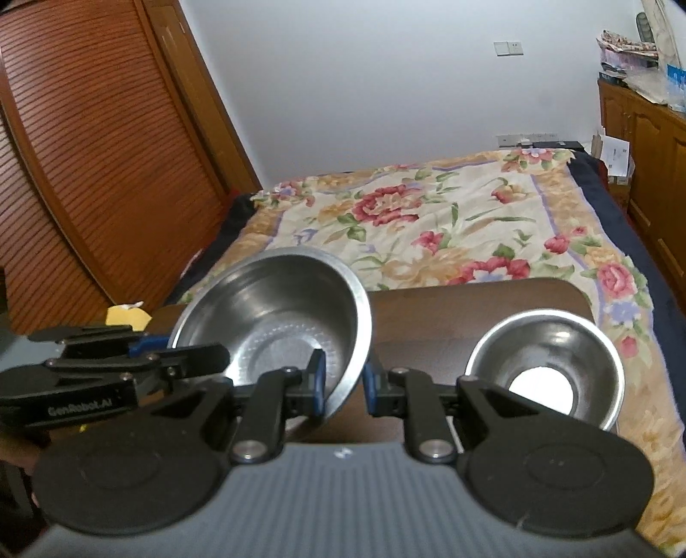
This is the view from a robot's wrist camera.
Distance of the spot at (415, 113) from the lens?
Options: 172.1cm | 347.9cm
172.1cm
Which is at a greater distance from the camera, the spot at (480, 170) or the spot at (230, 78)?
Options: the spot at (230, 78) | the spot at (480, 170)
the spot at (230, 78)
How far from the camera would you say the spot at (342, 50) is?
Options: 153.6cm | 48.1cm | 85.9cm
153.6cm
Could you estimate how far the spot at (163, 88) is from the camera?
Options: 58.6cm | 95.4cm
95.4cm
Compute the depth of the spot at (535, 254) in camera coordinates.
Options: 32.8cm | 7.4cm | 15.6cm | 69.1cm
69.1cm
The spot at (176, 308) — depth?
Options: 15.0cm | 51.9cm | 96.6cm | 27.9cm
51.9cm
